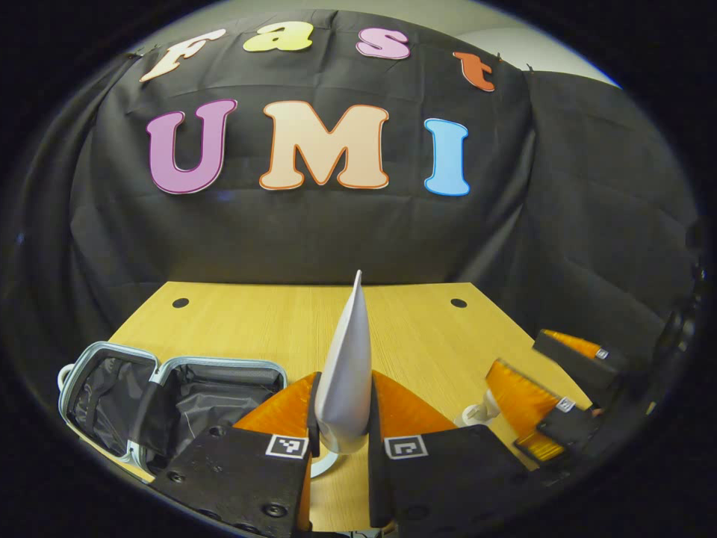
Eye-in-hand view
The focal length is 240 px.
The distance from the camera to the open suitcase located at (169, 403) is 23.2 centimetres.
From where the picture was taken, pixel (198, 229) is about 57.9 centimetres away.
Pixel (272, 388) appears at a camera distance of 32.6 centimetres.
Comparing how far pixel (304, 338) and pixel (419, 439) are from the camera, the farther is pixel (304, 338).
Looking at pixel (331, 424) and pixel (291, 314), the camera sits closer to pixel (331, 424).
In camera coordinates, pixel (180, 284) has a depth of 63.8 centimetres.
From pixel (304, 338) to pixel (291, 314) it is 10.4 centimetres.
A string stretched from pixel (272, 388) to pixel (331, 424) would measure 31.5 centimetres.
